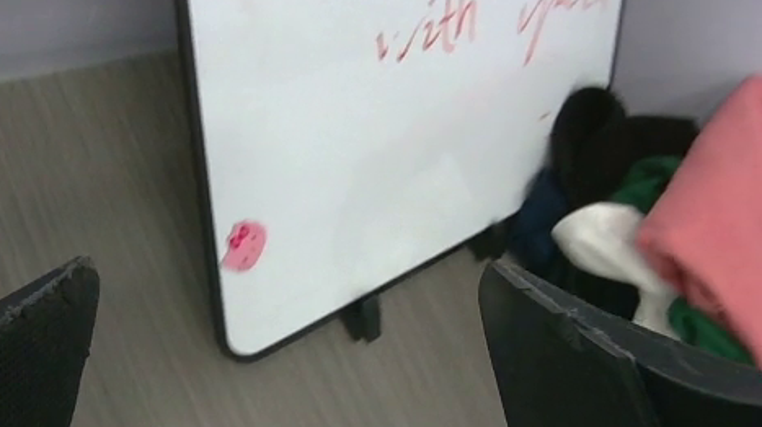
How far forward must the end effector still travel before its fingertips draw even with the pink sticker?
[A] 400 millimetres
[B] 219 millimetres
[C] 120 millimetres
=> C
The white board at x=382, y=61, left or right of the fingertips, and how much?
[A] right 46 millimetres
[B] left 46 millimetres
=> A
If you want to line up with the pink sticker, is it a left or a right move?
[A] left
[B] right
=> A
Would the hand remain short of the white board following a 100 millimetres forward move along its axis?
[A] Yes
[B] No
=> A
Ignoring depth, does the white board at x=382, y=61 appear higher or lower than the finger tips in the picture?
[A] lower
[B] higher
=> B
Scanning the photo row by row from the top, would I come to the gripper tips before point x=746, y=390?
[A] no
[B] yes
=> B
